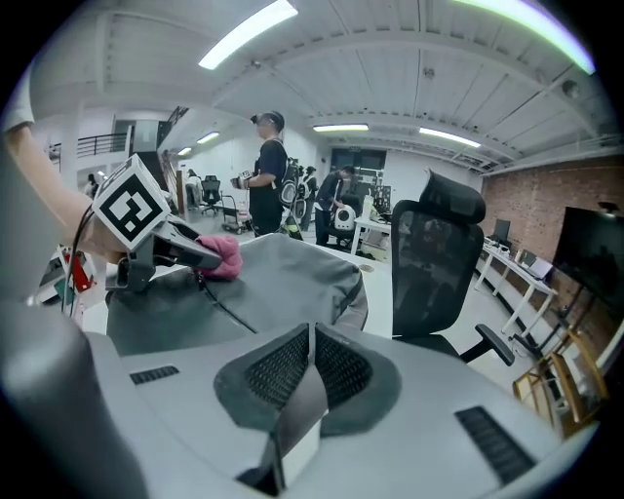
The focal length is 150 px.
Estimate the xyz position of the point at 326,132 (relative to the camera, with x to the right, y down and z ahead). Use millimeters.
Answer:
(417, -3415, 3411)

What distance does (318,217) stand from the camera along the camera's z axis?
7.918 ft

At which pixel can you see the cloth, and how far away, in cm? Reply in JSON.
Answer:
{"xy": [224, 254], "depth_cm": 22.6}

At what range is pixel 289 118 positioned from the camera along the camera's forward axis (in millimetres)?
2487

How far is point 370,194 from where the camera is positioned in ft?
5.04

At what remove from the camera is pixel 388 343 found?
6.7cm

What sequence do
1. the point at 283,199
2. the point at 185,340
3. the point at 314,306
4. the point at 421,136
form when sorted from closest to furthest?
the point at 185,340 < the point at 314,306 < the point at 283,199 < the point at 421,136

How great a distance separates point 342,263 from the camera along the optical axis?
0.31 m

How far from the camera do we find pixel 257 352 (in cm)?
6.4

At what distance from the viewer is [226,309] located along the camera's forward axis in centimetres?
19.6

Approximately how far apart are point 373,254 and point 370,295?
2.40 meters

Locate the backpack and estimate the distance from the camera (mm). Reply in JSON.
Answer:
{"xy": [284, 279], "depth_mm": 289}

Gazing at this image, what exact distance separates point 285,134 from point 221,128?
245.5 centimetres

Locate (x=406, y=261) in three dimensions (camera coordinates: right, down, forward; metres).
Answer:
(0.338, 0.027, 0.473)

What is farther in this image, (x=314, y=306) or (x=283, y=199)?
(x=283, y=199)

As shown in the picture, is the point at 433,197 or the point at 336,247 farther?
the point at 336,247

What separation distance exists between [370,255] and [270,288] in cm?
257.1

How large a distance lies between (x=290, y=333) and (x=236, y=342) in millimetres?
33

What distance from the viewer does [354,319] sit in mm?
230
